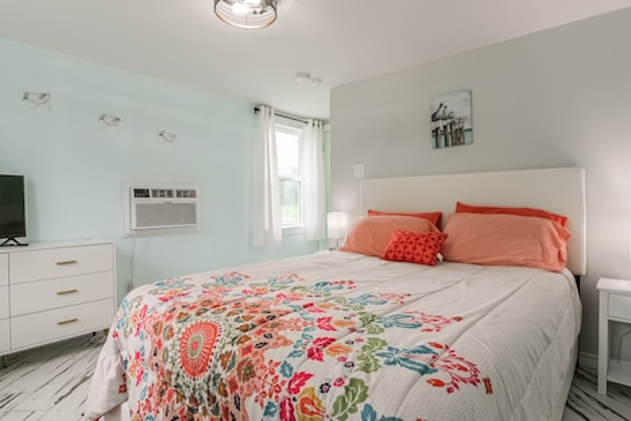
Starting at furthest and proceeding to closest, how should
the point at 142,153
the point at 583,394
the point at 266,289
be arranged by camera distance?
the point at 142,153 → the point at 583,394 → the point at 266,289

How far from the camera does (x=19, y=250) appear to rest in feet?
7.49

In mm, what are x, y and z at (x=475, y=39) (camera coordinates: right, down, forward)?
(1221, -1302, 2479)

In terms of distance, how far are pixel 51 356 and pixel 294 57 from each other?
2.98 m

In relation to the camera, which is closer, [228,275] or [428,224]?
[228,275]

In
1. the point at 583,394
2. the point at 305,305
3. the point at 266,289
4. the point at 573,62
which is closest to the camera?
the point at 305,305

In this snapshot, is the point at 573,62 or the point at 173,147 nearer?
the point at 573,62

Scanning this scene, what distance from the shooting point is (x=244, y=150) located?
13.3ft

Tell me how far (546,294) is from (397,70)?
237cm

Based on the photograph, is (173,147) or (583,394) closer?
(583,394)

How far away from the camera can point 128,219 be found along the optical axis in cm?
314

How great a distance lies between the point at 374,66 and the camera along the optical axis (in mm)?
3005

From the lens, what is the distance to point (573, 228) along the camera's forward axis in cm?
221

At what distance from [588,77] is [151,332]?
2.97m

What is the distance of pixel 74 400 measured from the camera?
1.97m

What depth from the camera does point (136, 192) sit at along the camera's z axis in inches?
125

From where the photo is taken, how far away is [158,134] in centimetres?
332

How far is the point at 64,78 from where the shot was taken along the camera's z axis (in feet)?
9.06

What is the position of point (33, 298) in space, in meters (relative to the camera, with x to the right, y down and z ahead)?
(-1.94, 0.61, 2.33)

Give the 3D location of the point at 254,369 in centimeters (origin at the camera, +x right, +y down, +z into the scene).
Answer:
(-17, 44, 93)

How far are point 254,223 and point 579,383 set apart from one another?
10.8 feet

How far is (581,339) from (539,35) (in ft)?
7.05

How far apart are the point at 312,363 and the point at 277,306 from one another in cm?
45
